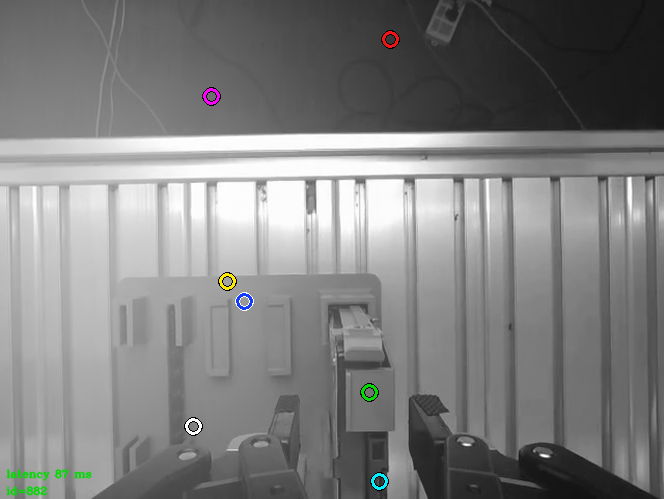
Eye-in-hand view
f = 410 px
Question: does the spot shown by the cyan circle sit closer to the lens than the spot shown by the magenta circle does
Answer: Yes

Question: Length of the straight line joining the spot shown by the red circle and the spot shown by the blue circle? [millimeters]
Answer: 1038

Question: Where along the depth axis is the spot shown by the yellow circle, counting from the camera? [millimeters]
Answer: 319

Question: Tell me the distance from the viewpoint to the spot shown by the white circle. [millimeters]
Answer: 318

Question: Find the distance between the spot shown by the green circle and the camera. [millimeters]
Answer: 169

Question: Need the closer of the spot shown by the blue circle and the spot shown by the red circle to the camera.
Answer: spot shown by the blue circle

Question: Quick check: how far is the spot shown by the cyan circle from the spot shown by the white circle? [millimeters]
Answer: 195

